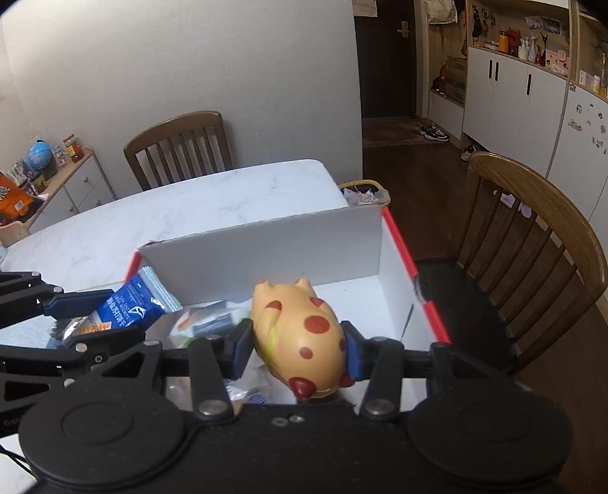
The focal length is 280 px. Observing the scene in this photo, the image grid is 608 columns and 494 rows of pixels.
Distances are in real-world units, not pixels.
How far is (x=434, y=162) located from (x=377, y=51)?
1.285m

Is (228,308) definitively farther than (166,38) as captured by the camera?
No

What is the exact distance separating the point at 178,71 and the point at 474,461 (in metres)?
1.294

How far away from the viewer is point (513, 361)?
0.513 metres

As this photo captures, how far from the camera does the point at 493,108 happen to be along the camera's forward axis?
1465mm

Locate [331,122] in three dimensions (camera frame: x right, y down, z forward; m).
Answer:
(0.154, -0.616, 1.169)

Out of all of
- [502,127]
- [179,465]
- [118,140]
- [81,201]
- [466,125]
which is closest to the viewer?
[179,465]

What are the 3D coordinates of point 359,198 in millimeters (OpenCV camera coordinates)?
(292, -282, 1289)

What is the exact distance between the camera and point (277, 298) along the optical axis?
139 millimetres

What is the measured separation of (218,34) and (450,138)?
88.50 inches

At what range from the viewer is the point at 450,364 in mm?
71

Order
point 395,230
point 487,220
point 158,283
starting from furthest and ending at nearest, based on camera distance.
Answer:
point 487,220, point 395,230, point 158,283

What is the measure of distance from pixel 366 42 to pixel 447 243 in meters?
2.092

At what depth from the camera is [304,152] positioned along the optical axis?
49.49 inches

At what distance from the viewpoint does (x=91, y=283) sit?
0.422 metres

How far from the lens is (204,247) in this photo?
29.6cm

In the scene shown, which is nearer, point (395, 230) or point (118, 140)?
point (395, 230)

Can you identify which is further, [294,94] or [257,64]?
[294,94]

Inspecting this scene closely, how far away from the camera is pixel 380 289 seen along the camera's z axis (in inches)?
13.24

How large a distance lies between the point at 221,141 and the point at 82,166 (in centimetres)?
68.1

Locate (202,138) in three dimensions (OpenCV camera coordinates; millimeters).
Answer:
(-417, -529, 1115)

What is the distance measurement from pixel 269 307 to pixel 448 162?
7.848ft

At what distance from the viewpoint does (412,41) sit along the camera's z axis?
6.660ft
